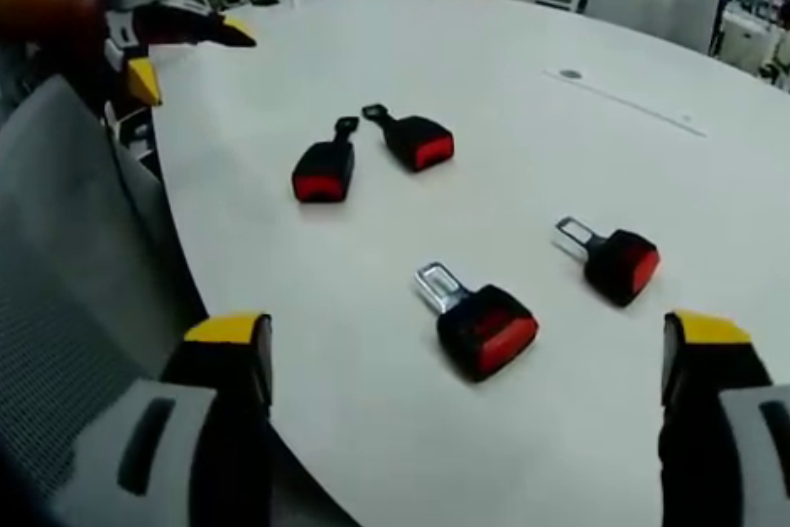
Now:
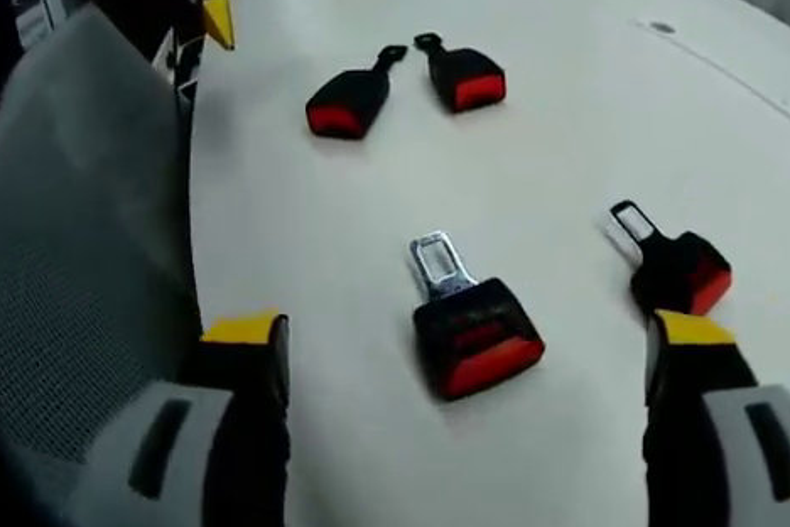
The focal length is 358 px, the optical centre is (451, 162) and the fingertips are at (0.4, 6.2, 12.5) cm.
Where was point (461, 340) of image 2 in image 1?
[480, 329]
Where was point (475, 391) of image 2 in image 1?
[498, 367]
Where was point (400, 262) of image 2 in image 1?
[408, 290]
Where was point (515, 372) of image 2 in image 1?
[522, 347]
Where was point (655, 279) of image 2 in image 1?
[602, 265]
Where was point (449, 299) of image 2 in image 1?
[461, 304]
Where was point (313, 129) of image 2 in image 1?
[298, 196]
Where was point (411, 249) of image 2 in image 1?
[416, 276]
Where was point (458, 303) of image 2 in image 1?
[469, 305]
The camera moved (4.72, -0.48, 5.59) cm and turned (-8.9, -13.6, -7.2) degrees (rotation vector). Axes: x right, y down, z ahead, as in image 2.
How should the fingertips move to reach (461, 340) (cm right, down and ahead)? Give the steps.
In image 1: (480, 329)
Lens distortion: noticeable, but triangulation still works here
Without the rotation = (480, 329) rotated by (8.9, 13.6, 7.2) degrees = (547, 278)
Disparity in x = 547 - 461 = 86 px
Pixels from centre = 547 - 451 = 96 px
Depth = (focal length * move right - pixels from centre * move ahead) / disparity = (358 * 4.72 - 96 * 5.59) / 86 = (1689.76 - 536.64) / 86 = 1153.12 / 86 = 13.4 cm
Right of the camera ~ 0.4 cm
Down from the camera ~ 7.3 cm
Offset = (right, down, depth) - fingertips = (0.4, 7.3, 13.4) - (0.4, 6.2, 12.5) = (0.0, 1.1, 0.9) cm
Would the fingertips close on that exact spot? maybe
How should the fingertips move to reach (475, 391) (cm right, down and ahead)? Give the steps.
In image 1: (498, 367)
Lens distortion: noticeable, but triangulation still works here
Without the rotation = (498, 367) rotated by (8.9, 13.6, 7.2) degrees = (559, 316)
Disparity in x = 559 - 475 = 84 px
Pixels from centre = 559 - 451 = 108 px
Depth = (focal length * move right - pixels from centre * move ahead) / disparity = (358 * 4.72 - 108 * 5.59) / 84 = (1689.76 - 603.72) / 84 = 1086.04 / 84 = 12.9 cm
Right of the camera ~ 1.0 cm
Down from the camera ~ 9.6 cm
Offset = (right, down, depth) - fingertips = (1.0, 9.6, 12.9) - (0.4, 6.2, 12.5) = (0.6, 3.4, 0.4) cm
Would the fingertips close on that exact spot? no
